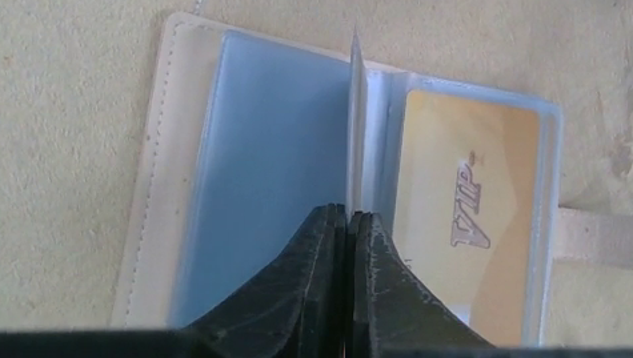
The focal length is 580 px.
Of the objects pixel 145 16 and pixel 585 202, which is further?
pixel 585 202

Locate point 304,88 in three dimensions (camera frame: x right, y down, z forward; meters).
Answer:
(-0.004, -0.030, 0.191)

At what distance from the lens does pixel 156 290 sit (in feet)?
0.58

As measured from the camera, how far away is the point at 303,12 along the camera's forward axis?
190mm

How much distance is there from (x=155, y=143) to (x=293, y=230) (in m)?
0.05

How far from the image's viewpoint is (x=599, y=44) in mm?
242

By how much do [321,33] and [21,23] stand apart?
0.288ft

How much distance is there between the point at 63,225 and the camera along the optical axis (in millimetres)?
168

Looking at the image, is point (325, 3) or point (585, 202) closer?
point (325, 3)

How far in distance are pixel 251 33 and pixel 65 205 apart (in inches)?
2.90

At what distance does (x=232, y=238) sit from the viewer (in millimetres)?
185

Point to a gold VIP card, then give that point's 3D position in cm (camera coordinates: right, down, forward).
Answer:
(473, 202), at (5.5, 0.8, 19.8)

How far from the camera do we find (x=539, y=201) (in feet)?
0.68

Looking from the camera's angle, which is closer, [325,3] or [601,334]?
[325,3]

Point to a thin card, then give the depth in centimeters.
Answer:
[355, 124], 19.0 centimeters

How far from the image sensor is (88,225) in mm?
170

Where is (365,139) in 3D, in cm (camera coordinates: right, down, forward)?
(1.7, -1.4, 19.3)

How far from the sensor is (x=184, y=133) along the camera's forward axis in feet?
0.58

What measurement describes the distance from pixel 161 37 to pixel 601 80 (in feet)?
0.61
